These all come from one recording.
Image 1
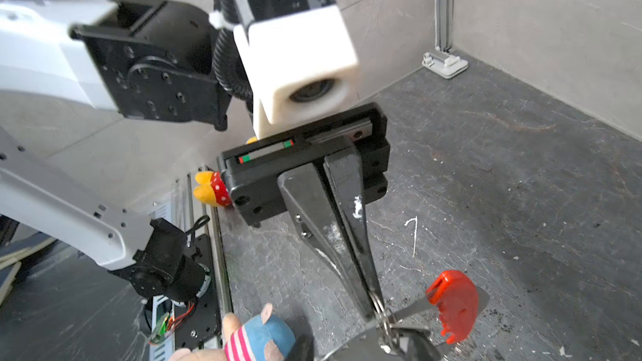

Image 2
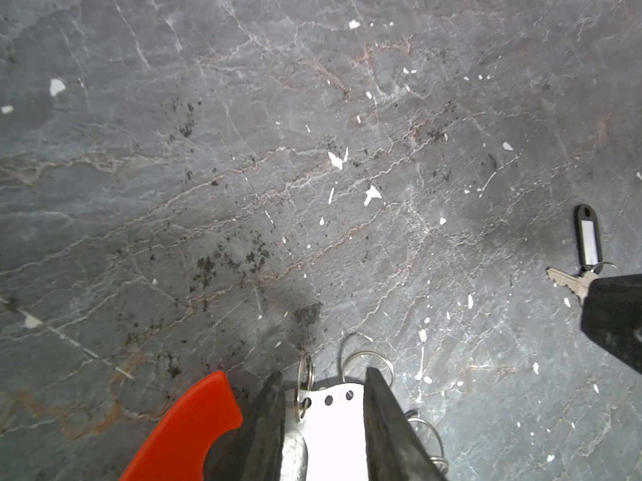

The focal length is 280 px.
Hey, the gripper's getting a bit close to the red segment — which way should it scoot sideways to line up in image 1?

Right.

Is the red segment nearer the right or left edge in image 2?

Left.

